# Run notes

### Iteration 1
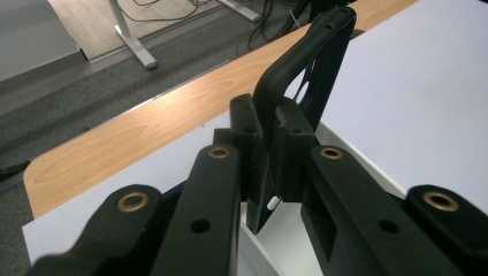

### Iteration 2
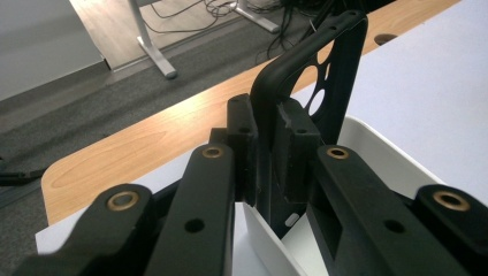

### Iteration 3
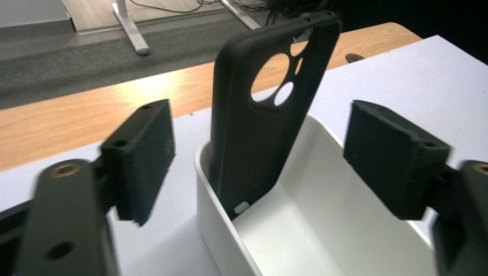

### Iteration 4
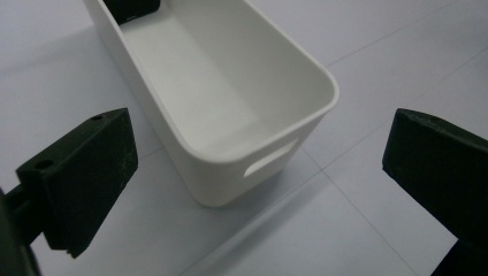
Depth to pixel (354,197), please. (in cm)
20.9 centimetres
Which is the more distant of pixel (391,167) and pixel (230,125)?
pixel (230,125)
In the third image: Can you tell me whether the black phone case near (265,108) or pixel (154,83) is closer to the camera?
the black phone case near (265,108)
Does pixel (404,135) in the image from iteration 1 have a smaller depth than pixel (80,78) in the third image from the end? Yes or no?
yes
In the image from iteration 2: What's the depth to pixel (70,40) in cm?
129.7 centimetres
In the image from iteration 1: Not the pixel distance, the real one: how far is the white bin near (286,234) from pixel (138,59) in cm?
147.0 centimetres
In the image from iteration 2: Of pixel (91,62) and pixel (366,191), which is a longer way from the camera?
pixel (91,62)
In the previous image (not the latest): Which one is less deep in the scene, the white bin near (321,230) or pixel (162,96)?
the white bin near (321,230)
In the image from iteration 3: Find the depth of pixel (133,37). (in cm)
137.8 centimetres
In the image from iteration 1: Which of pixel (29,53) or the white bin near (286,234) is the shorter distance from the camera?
the white bin near (286,234)
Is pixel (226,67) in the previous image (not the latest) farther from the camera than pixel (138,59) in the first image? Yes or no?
no
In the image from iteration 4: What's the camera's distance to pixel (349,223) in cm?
19.6 centimetres
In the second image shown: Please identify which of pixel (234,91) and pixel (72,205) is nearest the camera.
pixel (72,205)
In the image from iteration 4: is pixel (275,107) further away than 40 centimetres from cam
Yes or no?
no
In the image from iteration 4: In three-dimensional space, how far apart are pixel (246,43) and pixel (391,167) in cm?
15.3 centimetres
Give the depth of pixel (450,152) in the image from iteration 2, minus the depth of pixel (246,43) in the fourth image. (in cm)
5.5 centimetres
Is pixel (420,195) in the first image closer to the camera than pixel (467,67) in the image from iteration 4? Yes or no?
yes
